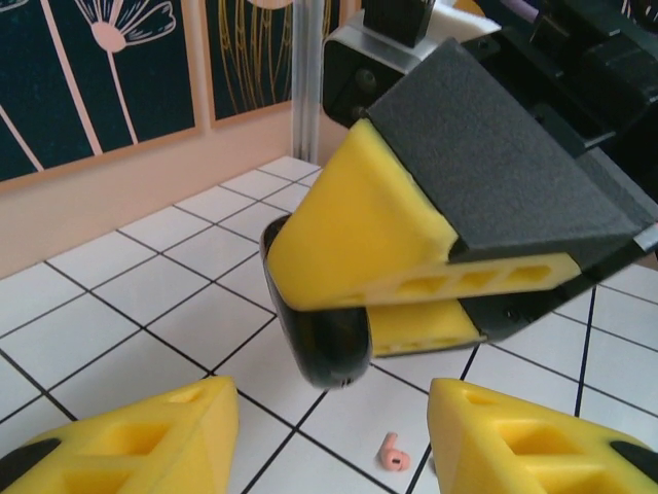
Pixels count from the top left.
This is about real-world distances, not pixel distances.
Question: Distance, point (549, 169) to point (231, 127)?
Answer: approx. 69.9 cm

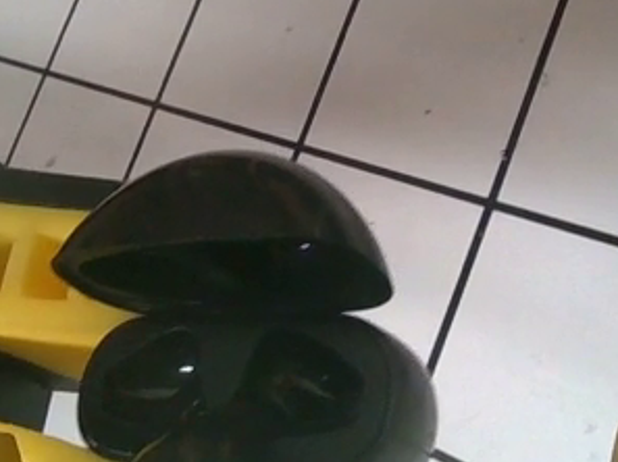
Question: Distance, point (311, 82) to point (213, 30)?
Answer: approx. 7.5 cm

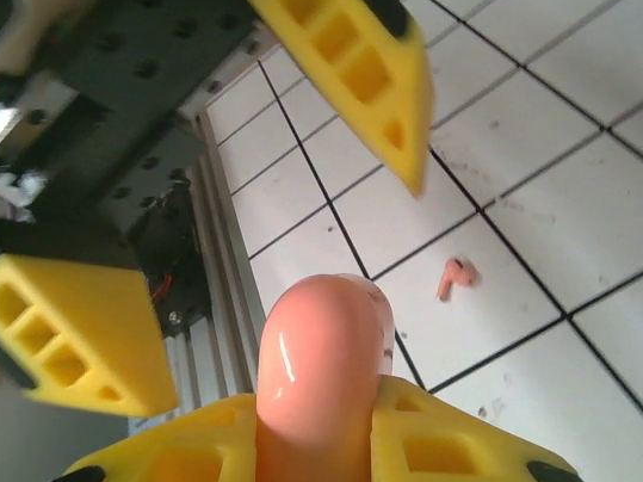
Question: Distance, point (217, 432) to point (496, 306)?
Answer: approx. 28.0 cm

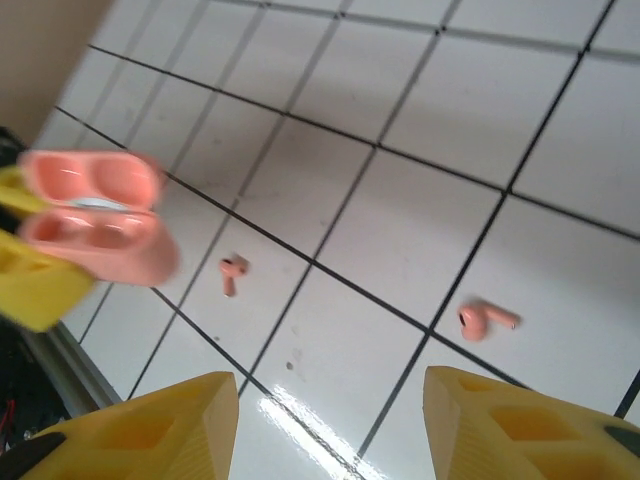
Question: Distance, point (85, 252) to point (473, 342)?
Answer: approx. 20.6 cm

